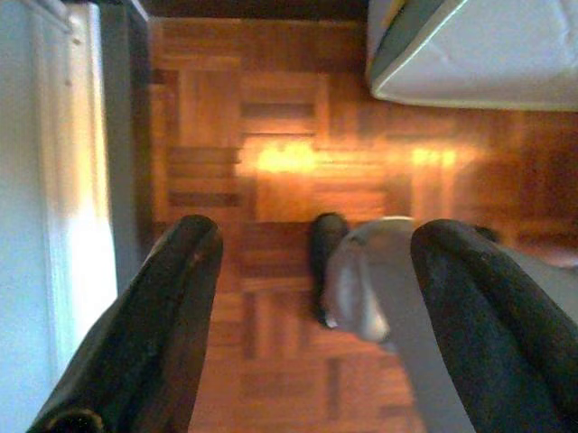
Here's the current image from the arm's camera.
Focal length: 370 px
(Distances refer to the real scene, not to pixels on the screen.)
dist point (462, 275) to point (31, 26):
0.501 metres
closer: point (419, 126) or point (462, 275):
point (462, 275)
closest to lens, point (118, 34) or point (256, 370):
point (118, 34)
point (523, 362)-point (31, 26) closer to camera:
point (523, 362)
camera range to point (274, 79):
0.608 metres
distance point (256, 370) to point (118, 34):
0.575 metres
